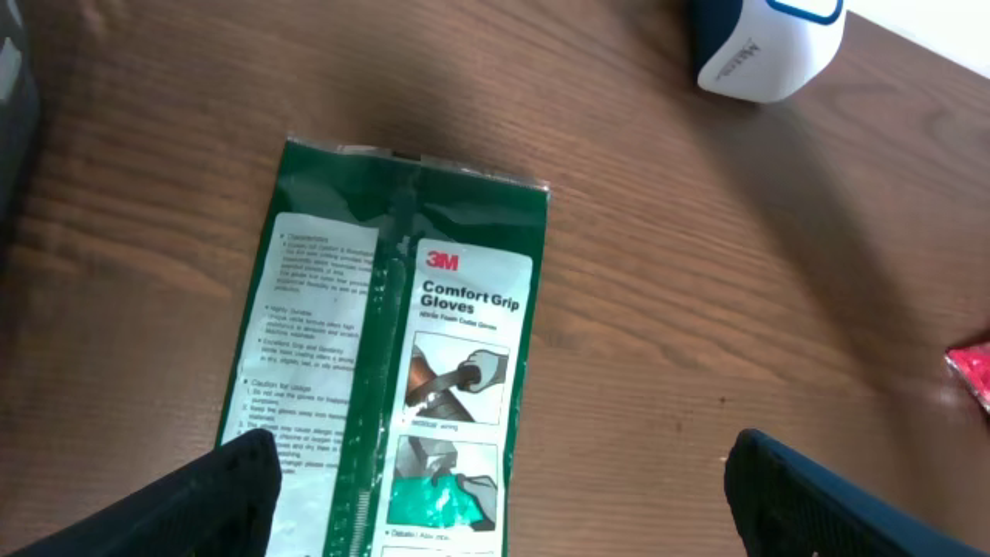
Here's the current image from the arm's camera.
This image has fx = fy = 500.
If I nudge the packet near (379,372) away from the white barcode scanner, which way does it travel in the photo, left or right?
left
If the gripper's shell got scuffed by the packet near (379,372), which side, left or right in the camera's view, would the scuff least likely be on?
right
With pixel x growing to the right, is the gripper's x-coordinate larger or smaller than the white barcode scanner's in the camera image?
smaller
